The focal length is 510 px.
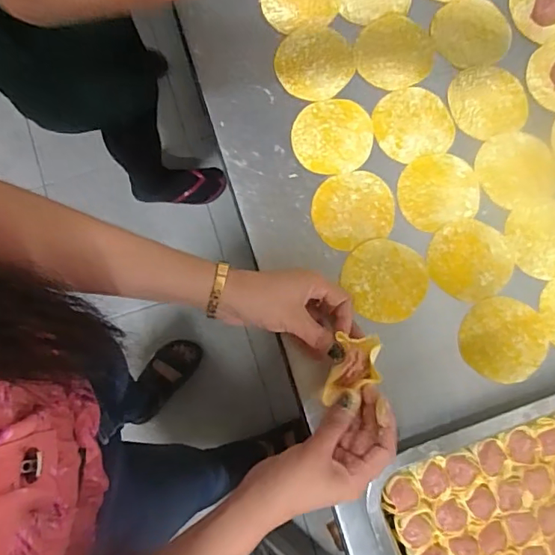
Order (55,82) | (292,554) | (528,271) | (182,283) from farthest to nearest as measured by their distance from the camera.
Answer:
(292,554), (55,82), (528,271), (182,283)

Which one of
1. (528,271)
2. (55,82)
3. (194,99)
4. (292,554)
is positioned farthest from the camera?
(194,99)

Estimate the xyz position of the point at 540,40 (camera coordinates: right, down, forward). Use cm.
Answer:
(28.3, -25.5, 54.7)

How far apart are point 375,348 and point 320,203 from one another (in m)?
0.162

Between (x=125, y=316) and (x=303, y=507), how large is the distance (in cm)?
99.4

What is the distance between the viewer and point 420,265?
0.504 m

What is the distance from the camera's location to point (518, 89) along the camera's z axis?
53.4cm

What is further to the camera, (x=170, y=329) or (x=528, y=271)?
(x=170, y=329)

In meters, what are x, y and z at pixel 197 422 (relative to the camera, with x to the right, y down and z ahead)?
(-0.192, 0.350, 1.227)

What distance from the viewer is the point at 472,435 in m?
0.436

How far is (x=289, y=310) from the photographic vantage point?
1.394 ft

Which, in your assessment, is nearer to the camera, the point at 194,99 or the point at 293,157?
the point at 293,157

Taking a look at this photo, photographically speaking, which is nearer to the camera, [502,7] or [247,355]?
[502,7]

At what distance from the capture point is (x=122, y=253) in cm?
38.1

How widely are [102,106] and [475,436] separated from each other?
636 mm

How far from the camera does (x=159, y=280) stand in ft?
1.298

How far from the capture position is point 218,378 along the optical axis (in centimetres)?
129.5

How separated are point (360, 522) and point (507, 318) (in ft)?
0.786

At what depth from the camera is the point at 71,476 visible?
0.347m

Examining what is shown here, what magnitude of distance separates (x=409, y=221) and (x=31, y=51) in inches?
18.27

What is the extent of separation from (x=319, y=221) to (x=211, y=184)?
849 millimetres

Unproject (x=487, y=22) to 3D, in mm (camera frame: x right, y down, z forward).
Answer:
(224, -272, 543)

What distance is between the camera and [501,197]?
1.697ft
